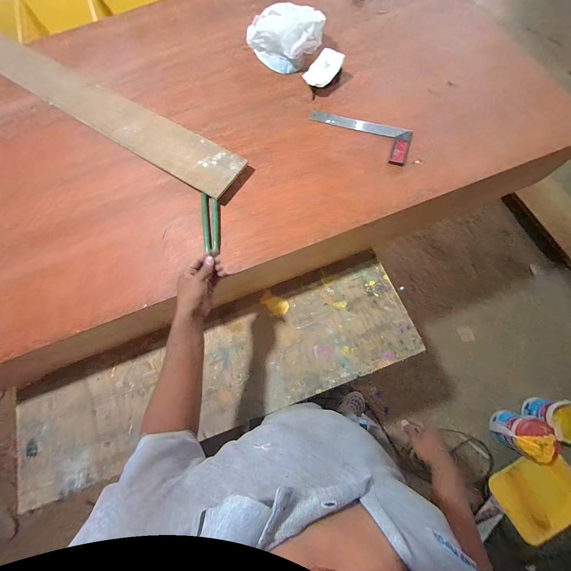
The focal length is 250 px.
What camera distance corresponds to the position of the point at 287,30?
728 millimetres

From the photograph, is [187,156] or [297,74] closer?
[187,156]

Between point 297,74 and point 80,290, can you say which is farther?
point 297,74

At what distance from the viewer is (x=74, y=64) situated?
3.056 ft

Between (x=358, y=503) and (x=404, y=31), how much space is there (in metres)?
1.36

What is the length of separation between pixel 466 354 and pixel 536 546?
863 millimetres

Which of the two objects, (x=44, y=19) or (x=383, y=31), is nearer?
(x=383, y=31)

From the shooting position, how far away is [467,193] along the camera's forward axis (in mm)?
1718

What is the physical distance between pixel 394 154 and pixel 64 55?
128.7cm

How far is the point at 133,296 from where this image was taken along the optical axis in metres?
0.63

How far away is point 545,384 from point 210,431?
1.80 meters

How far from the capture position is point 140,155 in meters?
0.75

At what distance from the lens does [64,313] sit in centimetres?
67.1

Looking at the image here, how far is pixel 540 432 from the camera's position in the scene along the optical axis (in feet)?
4.08

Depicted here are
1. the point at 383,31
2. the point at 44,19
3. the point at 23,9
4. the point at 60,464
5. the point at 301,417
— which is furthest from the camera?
the point at 44,19

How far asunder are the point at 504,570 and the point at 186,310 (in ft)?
5.97

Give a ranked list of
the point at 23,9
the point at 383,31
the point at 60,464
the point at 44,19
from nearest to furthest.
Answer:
the point at 60,464
the point at 383,31
the point at 23,9
the point at 44,19

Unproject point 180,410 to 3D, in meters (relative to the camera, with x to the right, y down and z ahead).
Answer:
(-0.204, 0.243, 0.492)

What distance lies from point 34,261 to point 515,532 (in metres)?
2.21

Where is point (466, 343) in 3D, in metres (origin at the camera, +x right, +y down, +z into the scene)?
(1.139, 0.367, 1.584)

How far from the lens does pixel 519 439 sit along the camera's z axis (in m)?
1.30

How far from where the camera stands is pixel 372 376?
1566 millimetres

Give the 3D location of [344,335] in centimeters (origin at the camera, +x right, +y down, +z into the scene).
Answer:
(18.3, 15.4, 77.9)
